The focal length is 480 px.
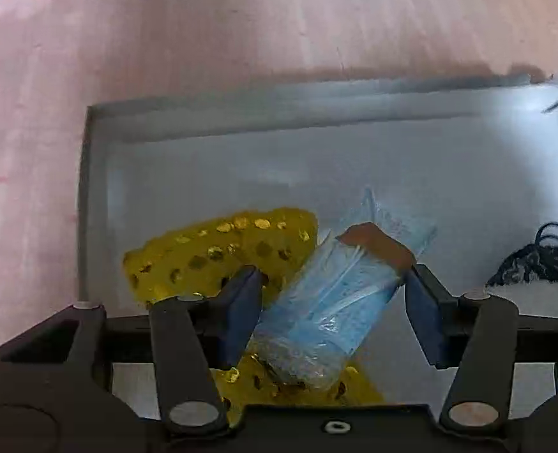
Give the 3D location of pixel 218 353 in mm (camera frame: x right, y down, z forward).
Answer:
(-14, 28, 101)

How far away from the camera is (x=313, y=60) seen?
0.902 ft

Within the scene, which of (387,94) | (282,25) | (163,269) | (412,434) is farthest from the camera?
(282,25)

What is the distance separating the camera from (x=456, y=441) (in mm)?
57

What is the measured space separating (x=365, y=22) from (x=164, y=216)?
0.615 ft

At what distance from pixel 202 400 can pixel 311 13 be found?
0.282 metres

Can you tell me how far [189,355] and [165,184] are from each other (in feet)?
0.516

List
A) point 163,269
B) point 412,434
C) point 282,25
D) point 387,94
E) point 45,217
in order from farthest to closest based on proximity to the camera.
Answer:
1. point 282,25
2. point 387,94
3. point 45,217
4. point 163,269
5. point 412,434

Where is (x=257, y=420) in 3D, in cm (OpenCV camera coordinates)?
(-0.4, 2.8, 6.6)

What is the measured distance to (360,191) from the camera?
234 millimetres

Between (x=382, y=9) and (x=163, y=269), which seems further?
(x=382, y=9)

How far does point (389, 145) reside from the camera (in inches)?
9.68

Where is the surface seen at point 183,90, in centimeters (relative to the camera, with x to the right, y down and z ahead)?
(-5.5, -7.5, 25.6)

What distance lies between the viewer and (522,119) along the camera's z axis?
0.855 feet

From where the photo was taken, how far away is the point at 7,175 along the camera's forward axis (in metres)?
0.222

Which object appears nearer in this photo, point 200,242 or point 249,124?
point 200,242

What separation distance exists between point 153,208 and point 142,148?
3.3 centimetres

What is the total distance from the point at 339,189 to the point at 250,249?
70 millimetres

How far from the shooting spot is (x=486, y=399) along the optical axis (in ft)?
0.206

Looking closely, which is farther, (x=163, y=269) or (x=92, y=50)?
(x=92, y=50)

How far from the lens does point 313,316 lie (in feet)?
0.459

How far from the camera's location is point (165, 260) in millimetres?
175

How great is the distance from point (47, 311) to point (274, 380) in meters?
0.110
